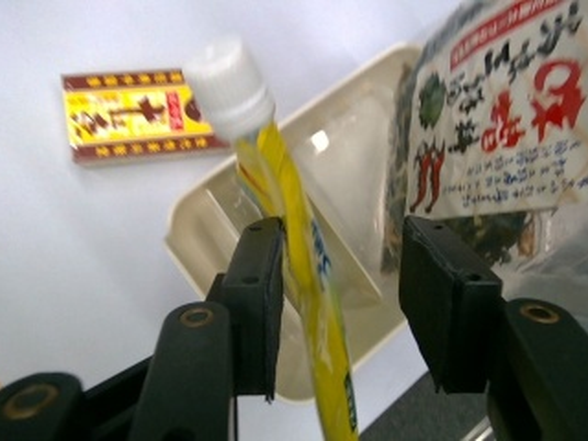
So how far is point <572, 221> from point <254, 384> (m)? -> approximately 0.135 m
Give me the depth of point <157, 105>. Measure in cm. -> approximately 28.1 cm
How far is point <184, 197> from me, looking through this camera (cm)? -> approximately 25.4 cm
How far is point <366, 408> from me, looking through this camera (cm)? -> approximately 32.8 cm
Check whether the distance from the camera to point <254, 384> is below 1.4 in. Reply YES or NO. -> NO
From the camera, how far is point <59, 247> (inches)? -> approximately 11.4 in
